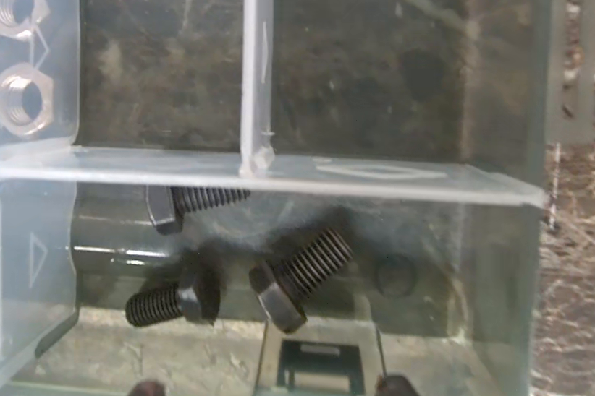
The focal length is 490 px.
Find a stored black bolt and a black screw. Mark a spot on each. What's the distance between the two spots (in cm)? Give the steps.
Stored black bolt: pixel (289, 281), depth ~ 16.4 cm
Black screw: pixel (187, 299), depth ~ 16.5 cm
Offset in the image plane ~ 3.5 cm
Depth offset = 16.5 - 16.4 = 0.1 cm
Distance = sqrt(offset in the image plane**2 + depth offset**2) = sqrt(3.5**2 + 0.1**2) = 3.5 cm
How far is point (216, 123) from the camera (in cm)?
18.1
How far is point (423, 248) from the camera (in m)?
0.175
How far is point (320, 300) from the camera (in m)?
0.180
